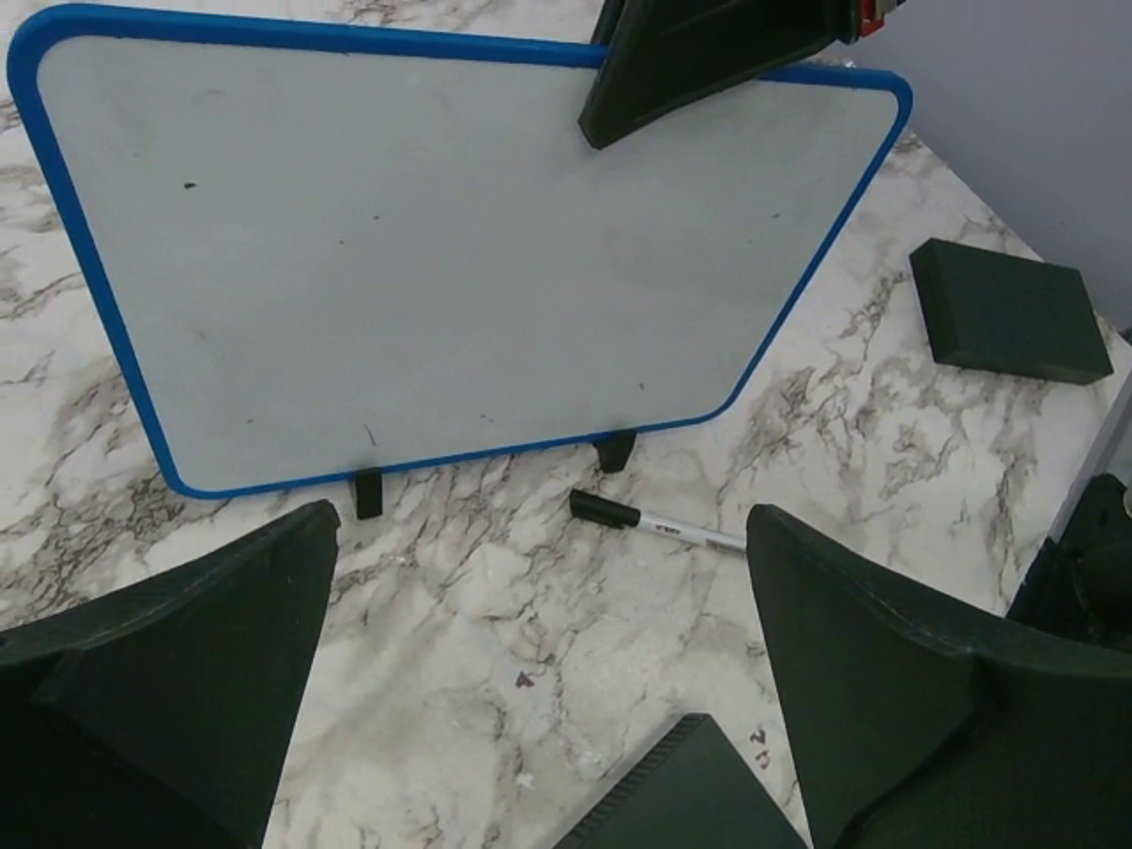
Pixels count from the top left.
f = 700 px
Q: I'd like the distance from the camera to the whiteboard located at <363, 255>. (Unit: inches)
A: It's roughly 9.5 in from the lens.
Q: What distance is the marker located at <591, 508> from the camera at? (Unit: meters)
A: I'd say 0.387 m.
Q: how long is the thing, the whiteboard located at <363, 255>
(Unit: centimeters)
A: Estimated 29.6 cm.
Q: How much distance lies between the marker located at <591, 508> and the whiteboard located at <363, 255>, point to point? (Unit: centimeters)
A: Best guess: 19.8 cm.
